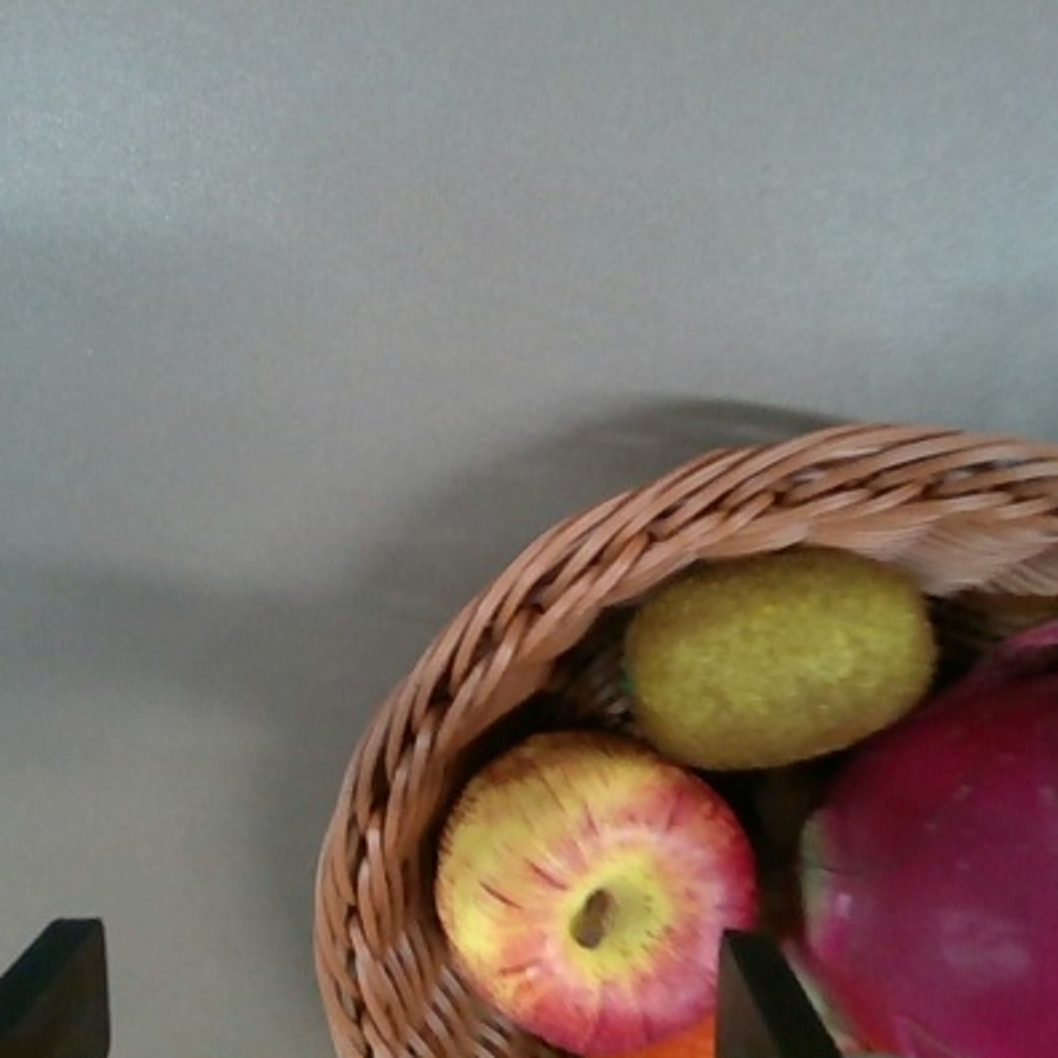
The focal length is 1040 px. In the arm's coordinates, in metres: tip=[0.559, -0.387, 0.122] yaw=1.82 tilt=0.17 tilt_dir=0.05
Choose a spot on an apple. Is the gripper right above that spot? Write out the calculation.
Apple: pixel (597, 885)
Where the gripper would land: (444, 787)
Offset right in the picture ≈ 0.034 m
Offset up in the picture ≈ -0.015 m
Picture right, in the arm's axes = (cos(yaw), sin(yaw)) = (cos(1.82), sin(1.82)) = (-0.247, 0.969)
Picture up, in the arm's axes = (-sin(yaw), cos(yaw)) = (-0.969, -0.247)
Move = offset right × picture right + offset up × picture up = 0.034 × (-0.247, 0.969) + (-0.015) × (-0.969, -0.247) = (0.006, 0.037) m
Goal = tip + move = (0.559, -0.387) + (0.006, 0.037) = (0.565, -0.350) m
Length of the move = √(0.006² + 0.037²) = 0.037 m
Lined up (within 0.02 m)? 0.037 ≥ 0.02, so no
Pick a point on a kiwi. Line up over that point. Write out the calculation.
Kiwi: pixel (778, 653)
Where the gripper would land: (444, 787)
Offset right in the picture ≈ 0.070 m
Offset up in the picture ≈ 0.036 m
Picture right, in the arm's axes = (cos(yaw), sin(yaw)) = (cos(1.82), sin(1.82)) = (-0.247, 0.969)
Picture up, in the arm's axes = (-sin(yaw), cos(yaw)) = (-0.969, -0.247)
Move = offset right × picture right + offset up × picture up = 0.070 × (-0.247, 0.969) + 0.036 × (-0.969, -0.247) = (-0.052, 0.059) m
Goal = tip + move = (0.559, -0.387) + (-0.052, 0.059) = (0.507, -0.328) m
Length of the move = √((-0.052)² + 0.059²) = 0.079 m
Already lined up (within 0.02 m)? 0.079 ≥ 0.02, so no
